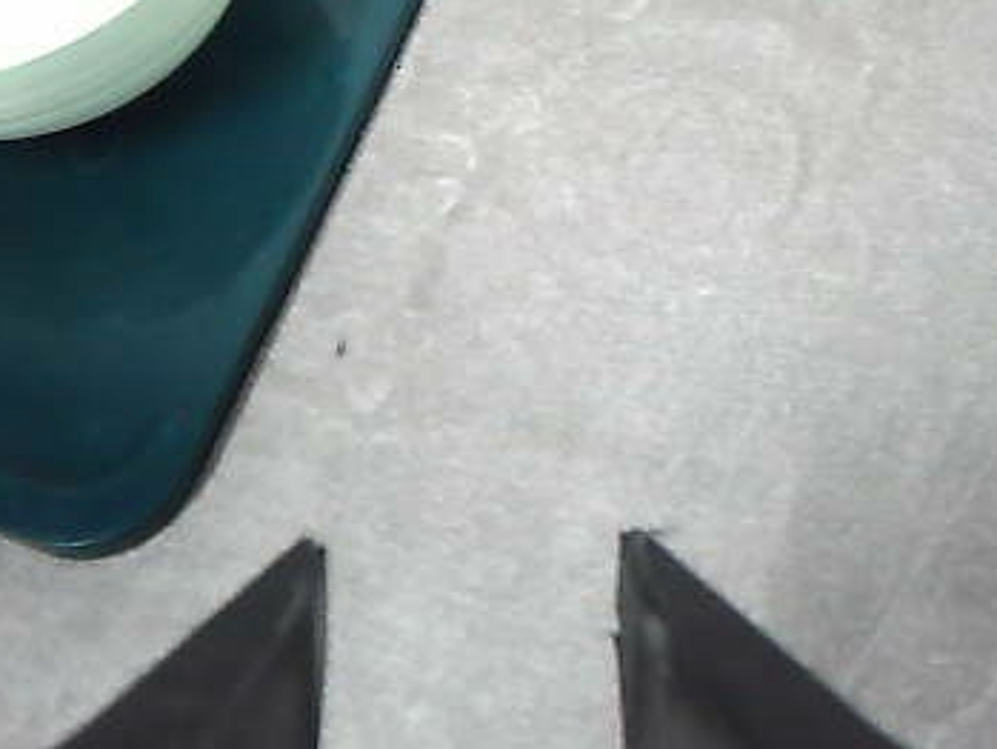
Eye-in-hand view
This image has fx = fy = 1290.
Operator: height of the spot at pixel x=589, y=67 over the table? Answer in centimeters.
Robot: around 0.0 cm
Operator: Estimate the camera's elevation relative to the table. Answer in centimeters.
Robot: around 26.3 cm
